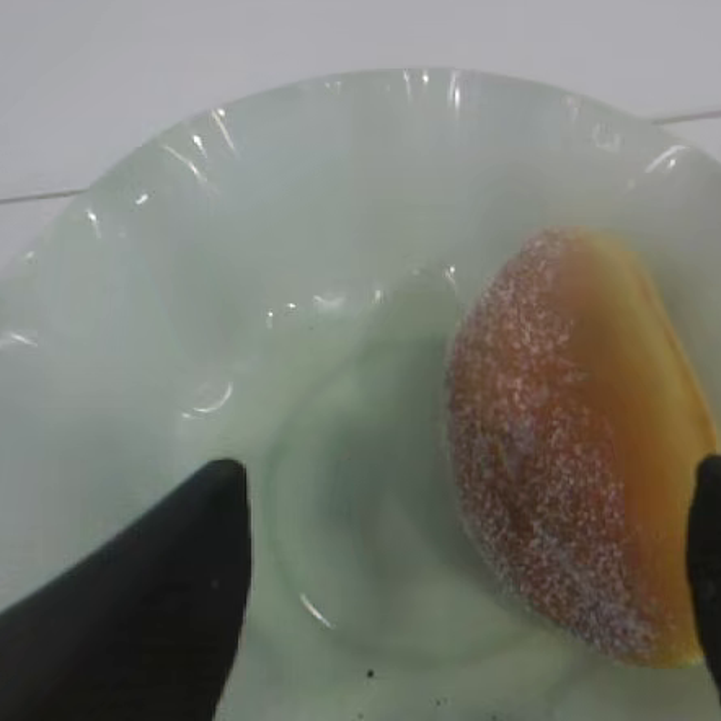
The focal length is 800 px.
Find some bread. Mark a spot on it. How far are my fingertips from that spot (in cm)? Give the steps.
Where the fingertips would meet: pixel (472, 513), depth ≈ 12.0 cm
Bread: pixel (578, 436), depth ≈ 17.0 cm
Forward = object depth − fingertip depth = 17.0 − 12.0 = 5.0 cm
Right of the fingertips ≈ 2.3 cm
Down from the fingertips ≈ -0.3 cm
Total distance = √(forward² + right² + down²) = √(5.0² + 2.3² + (-0.3)²) = 5.5 cm
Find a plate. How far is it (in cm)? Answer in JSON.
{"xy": [131, 362], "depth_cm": 20.9}
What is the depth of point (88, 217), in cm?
20.3
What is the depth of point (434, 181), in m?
0.23
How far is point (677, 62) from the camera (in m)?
0.31
